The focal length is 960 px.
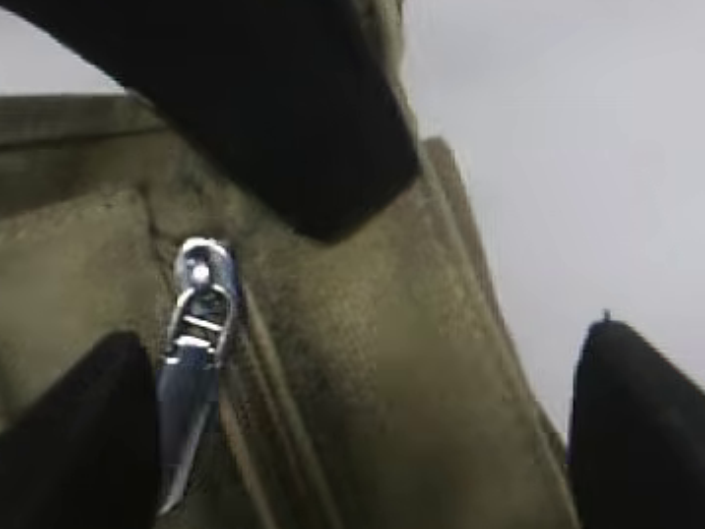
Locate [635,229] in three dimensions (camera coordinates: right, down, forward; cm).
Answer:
(10.0, -1.3, 34.0)

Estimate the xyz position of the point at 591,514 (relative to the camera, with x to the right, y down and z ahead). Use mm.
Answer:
(28, 29, 115)

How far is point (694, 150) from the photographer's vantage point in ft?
1.140

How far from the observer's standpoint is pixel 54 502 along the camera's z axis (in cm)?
8.6

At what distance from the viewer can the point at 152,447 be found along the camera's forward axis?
0.115 metres

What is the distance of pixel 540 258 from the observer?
337 mm

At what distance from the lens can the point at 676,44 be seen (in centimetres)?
35.5

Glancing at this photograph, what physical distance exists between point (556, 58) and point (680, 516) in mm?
286

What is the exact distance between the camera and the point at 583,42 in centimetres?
35.3

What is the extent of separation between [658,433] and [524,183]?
25.6 cm

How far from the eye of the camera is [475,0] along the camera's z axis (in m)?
0.355

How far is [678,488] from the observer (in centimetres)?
8.8

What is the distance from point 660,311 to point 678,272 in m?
0.016

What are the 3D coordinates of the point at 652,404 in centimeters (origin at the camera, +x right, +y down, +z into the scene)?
(3.0, 1.4, 9.6)

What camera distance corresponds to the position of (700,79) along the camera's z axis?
35.3 cm
